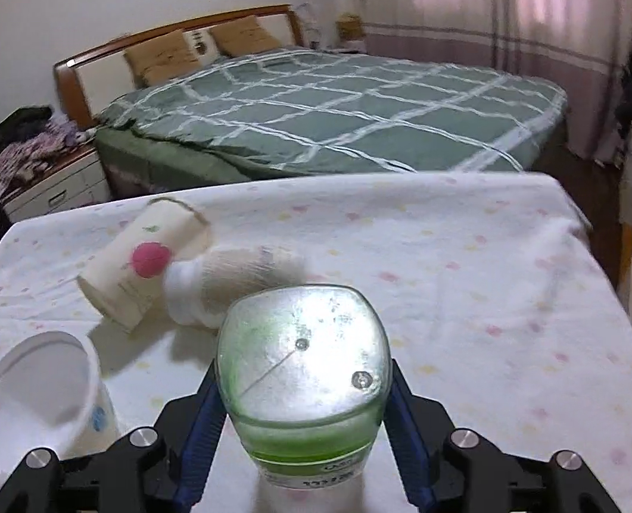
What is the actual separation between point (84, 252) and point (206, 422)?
1.001 ft

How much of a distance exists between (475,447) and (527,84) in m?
2.02

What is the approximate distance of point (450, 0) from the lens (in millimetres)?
2261

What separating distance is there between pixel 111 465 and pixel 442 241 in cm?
25.6

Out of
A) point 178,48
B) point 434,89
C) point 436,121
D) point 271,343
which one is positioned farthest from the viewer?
point 178,48

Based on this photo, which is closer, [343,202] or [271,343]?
[271,343]

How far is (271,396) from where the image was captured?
0.303 ft

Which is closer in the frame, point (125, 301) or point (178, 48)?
point (125, 301)

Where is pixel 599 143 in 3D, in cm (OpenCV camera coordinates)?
(205.6, -85.4, 197.2)

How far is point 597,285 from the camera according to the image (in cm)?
21.8

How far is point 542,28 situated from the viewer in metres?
1.92

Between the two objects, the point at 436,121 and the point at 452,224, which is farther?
the point at 436,121

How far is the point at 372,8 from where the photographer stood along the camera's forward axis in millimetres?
2728

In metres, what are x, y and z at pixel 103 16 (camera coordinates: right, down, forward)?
(-1.303, -1.541, 1.650)

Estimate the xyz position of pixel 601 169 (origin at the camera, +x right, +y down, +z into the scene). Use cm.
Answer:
(206.8, -66.3, 199.9)

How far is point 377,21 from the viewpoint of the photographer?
277.7 centimetres

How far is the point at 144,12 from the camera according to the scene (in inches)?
71.95

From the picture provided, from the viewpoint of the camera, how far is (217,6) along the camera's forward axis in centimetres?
217.6

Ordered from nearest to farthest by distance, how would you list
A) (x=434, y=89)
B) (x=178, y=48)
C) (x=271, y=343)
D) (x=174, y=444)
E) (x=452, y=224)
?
(x=174, y=444) → (x=271, y=343) → (x=452, y=224) → (x=434, y=89) → (x=178, y=48)

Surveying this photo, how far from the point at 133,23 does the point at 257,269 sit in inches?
98.61

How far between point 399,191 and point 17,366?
1.016 feet

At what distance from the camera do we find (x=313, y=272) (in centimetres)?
25.9

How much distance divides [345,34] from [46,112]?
269.7 centimetres
